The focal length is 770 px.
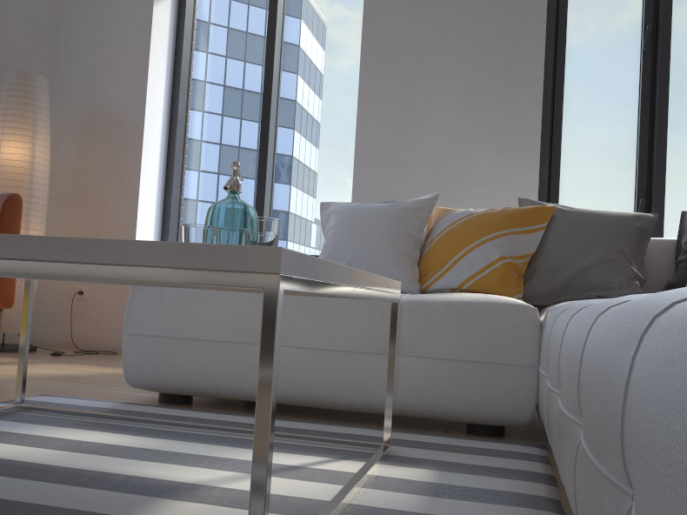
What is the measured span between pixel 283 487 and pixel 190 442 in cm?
46

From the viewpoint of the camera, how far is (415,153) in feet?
14.0

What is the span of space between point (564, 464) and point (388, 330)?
1.18 meters

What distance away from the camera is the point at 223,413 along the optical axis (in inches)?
94.5

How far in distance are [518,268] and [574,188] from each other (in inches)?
71.7

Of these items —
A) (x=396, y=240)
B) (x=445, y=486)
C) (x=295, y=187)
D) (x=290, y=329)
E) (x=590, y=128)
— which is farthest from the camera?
(x=295, y=187)

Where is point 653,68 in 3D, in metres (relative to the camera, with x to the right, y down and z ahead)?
(1.76, -1.08, 4.46)

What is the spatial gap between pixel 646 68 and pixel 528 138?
35.9 inches

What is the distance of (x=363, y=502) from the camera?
1.44m

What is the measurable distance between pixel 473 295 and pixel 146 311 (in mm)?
1067

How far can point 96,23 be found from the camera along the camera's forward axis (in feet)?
15.5

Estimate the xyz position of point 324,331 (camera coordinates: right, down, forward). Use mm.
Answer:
(-59, 232, 2404)

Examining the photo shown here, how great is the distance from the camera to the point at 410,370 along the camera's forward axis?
2346 millimetres

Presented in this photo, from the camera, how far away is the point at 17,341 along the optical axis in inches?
181

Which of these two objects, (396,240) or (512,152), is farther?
(512,152)

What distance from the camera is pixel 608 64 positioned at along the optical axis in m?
4.54

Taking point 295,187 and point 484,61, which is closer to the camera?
point 484,61

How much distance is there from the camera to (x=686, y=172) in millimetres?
4407

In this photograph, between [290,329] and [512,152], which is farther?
[512,152]

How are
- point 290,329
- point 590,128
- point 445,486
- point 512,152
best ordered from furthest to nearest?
1. point 590,128
2. point 512,152
3. point 290,329
4. point 445,486

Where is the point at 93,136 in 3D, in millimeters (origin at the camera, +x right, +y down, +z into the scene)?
(-1532, -743, 4672)

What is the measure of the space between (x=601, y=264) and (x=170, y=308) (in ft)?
5.15

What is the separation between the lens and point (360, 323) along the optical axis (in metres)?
2.39
